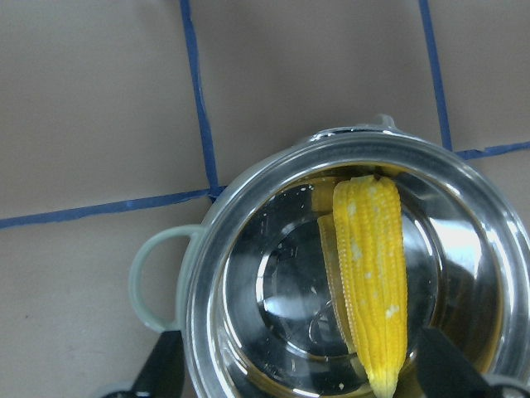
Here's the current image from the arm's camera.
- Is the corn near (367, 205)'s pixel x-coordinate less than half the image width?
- no
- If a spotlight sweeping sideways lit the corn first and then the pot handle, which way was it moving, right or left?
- left
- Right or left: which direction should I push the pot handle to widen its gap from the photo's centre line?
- left
